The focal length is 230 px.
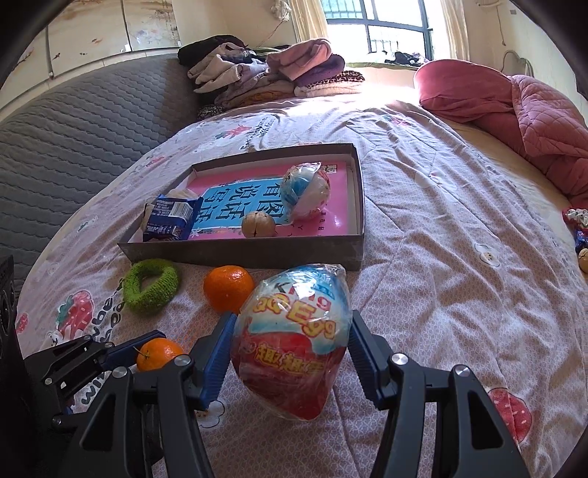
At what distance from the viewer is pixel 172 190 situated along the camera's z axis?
0.263 meters

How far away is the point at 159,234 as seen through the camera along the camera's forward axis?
0.226m

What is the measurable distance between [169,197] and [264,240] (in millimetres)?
168

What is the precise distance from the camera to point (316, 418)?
0.108m

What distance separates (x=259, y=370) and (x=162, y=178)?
0.514 m

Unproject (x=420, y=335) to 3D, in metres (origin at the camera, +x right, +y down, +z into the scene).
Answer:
(0.087, 0.053, 0.129)

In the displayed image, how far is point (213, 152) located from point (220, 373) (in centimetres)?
52.7

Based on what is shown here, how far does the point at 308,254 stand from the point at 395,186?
0.560 feet

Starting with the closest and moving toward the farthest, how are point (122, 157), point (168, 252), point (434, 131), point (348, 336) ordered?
point (348, 336) < point (168, 252) < point (434, 131) < point (122, 157)

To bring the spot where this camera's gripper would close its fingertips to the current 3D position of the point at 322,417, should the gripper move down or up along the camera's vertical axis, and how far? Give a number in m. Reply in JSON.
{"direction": "down", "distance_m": 0.058}

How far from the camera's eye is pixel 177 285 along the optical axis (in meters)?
0.192

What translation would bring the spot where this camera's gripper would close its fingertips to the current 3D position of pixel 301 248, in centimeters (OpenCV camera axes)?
(0.7, -4.3, 5.1)

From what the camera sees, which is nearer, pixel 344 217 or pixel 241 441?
pixel 241 441

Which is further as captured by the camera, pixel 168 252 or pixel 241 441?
pixel 168 252

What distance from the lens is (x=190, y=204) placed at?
245 millimetres

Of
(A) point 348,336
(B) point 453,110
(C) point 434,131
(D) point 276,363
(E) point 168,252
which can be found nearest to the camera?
(D) point 276,363

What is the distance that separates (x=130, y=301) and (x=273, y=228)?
0.510ft

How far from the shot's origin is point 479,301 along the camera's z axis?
0.435 ft

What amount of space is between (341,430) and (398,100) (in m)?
0.787

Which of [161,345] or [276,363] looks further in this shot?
[161,345]

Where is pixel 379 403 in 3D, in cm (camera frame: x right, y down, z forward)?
(3.1, 5.1, 6.3)

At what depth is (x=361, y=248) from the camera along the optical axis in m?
0.170

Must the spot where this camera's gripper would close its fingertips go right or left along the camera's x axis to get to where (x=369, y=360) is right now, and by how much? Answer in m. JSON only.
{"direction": "right", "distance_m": 0.029}

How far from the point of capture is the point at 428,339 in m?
0.126

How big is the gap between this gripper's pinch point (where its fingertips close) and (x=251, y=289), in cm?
5.1

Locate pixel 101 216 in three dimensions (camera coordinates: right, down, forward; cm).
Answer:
(-45.5, -9.9, 39.0)

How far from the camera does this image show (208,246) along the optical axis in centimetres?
19.8
